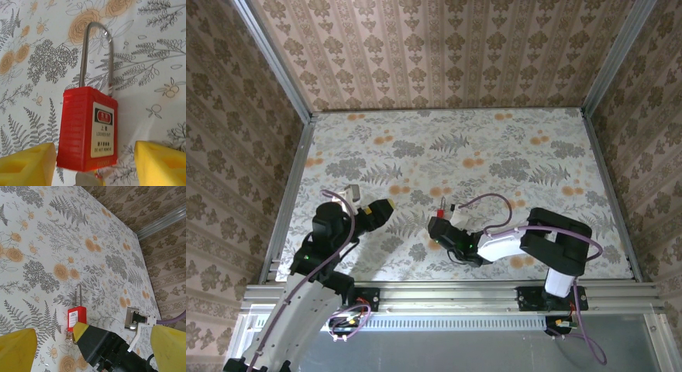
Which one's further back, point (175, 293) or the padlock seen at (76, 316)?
point (175, 293)

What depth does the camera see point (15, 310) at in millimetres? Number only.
242

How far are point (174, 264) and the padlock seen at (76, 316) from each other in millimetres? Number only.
709

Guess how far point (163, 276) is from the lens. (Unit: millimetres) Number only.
834

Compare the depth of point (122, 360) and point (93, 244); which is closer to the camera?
point (122, 360)

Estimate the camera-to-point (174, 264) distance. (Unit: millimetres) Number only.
810

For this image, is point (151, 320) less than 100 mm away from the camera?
no

